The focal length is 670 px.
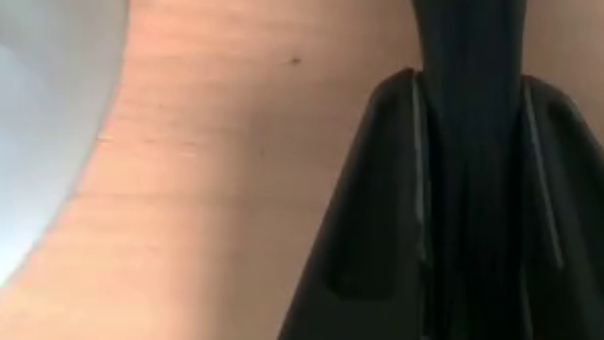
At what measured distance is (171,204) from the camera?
17.9 centimetres

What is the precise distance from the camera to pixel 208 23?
194 millimetres

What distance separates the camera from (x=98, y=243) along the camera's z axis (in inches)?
7.05

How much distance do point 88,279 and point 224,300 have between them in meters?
0.034

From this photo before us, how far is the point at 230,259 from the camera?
172 millimetres

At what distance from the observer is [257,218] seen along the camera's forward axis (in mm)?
174

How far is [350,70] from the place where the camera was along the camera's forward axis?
0.594 ft

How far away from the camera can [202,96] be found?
0.614 feet

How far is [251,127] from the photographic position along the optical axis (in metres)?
0.182

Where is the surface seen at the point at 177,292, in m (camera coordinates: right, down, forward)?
(-0.029, 0.029, 0.172)

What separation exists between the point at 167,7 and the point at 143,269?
0.245ft

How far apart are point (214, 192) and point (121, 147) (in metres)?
0.029

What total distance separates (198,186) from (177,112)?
0.022 metres

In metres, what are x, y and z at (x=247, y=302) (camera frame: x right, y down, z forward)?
(-0.012, 0.032, 0.168)

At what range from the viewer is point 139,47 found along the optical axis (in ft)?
0.636

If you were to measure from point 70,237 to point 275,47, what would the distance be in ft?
0.235

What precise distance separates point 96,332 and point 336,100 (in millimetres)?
81

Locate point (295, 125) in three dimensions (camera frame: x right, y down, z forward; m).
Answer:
(-0.001, -0.012, 0.179)
